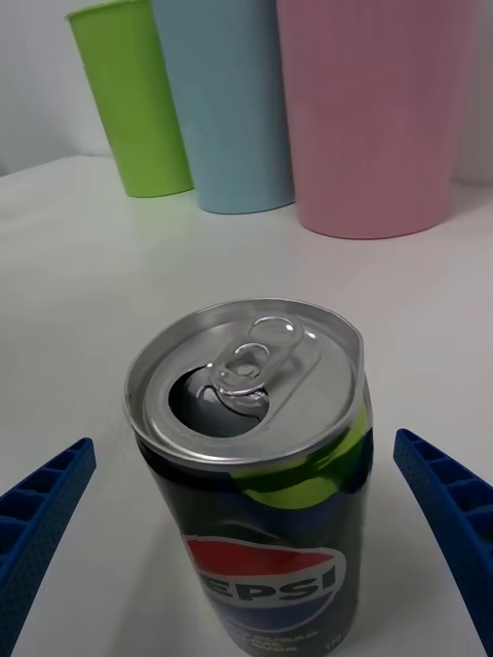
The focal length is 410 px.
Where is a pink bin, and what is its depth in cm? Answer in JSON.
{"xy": [375, 115], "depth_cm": 30.6}
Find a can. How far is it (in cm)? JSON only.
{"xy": [262, 446], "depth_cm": 7.0}
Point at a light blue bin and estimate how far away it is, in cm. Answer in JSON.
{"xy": [225, 74], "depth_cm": 38.5}
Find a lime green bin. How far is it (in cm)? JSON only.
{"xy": [122, 55], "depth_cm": 47.7}
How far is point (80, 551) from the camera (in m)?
0.16
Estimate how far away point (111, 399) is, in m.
0.24
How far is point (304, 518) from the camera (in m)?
0.08
